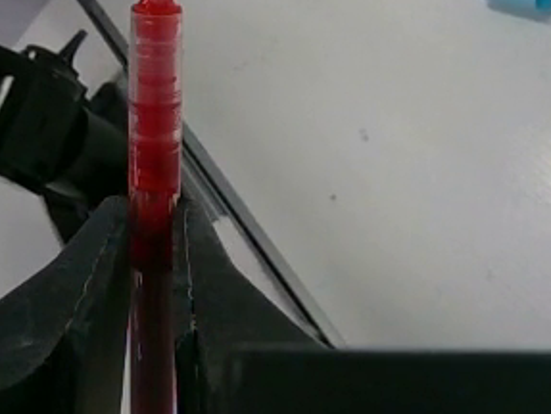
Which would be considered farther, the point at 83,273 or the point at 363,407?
the point at 83,273

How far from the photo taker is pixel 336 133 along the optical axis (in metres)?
0.454

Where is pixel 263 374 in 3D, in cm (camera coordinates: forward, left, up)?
(3.5, 0.1, -0.8)

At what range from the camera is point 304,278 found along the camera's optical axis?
16.98 inches

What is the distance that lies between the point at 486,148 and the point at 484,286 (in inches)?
2.76

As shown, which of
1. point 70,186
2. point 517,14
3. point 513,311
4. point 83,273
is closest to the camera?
point 83,273

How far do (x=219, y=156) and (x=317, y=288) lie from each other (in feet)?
0.432

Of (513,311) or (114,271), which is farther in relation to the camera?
(513,311)

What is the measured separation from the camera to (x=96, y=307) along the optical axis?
0.095 m

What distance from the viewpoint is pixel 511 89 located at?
392 millimetres

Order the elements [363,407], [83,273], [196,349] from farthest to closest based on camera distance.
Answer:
[83,273], [196,349], [363,407]

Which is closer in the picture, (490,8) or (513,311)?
(513,311)

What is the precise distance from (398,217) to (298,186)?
73 mm

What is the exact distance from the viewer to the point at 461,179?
393 mm

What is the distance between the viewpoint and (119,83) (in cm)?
61.1

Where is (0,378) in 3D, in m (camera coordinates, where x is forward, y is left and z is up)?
(0.064, 0.024, -0.015)

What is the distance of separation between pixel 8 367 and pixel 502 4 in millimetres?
385

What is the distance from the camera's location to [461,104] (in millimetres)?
408

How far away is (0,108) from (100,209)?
1.113ft

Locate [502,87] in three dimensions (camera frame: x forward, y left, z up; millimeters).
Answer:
(396, -114, 62)

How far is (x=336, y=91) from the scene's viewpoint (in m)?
0.466

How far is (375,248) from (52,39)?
0.444m

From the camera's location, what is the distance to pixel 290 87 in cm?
49.1
